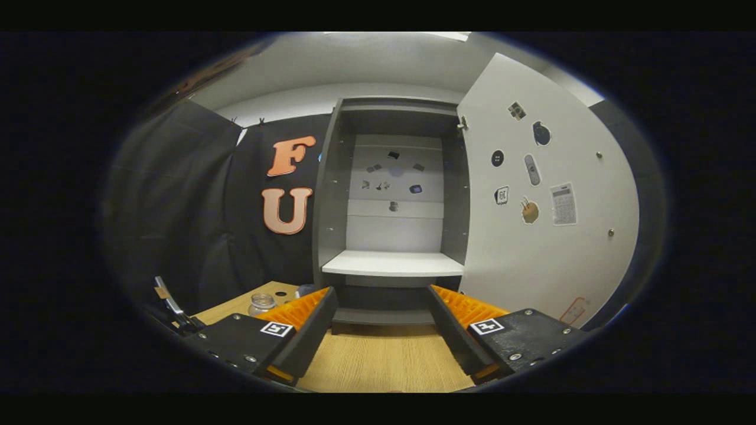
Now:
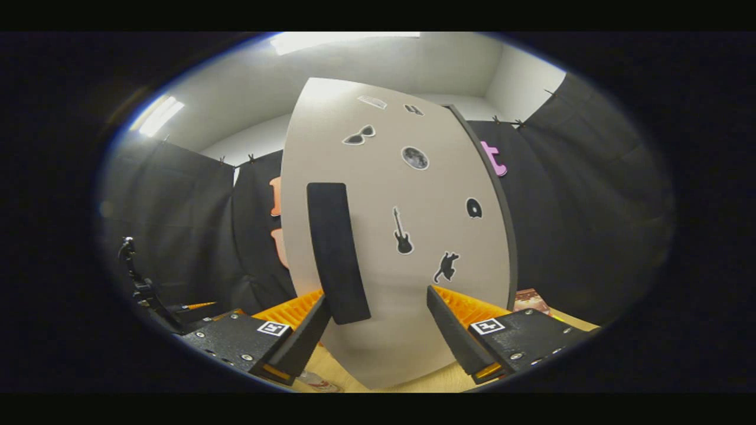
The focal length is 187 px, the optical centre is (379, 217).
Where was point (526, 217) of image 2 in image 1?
hidden
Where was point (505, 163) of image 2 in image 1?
hidden
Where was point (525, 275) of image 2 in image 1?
hidden
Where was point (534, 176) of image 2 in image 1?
hidden
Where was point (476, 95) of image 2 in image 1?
hidden
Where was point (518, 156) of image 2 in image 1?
hidden
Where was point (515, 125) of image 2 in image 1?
hidden
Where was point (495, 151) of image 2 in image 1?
hidden
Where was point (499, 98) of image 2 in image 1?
hidden
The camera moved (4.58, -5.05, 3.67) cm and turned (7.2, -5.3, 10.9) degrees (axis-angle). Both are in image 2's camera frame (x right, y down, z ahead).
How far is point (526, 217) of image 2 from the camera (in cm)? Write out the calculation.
Match in image 1: hidden, so can't triangulate
Depth by eye ≈ 77.4 cm
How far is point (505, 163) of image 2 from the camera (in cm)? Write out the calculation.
Match in image 1: hidden, so can't triangulate
Depth by eye ≈ 85.2 cm
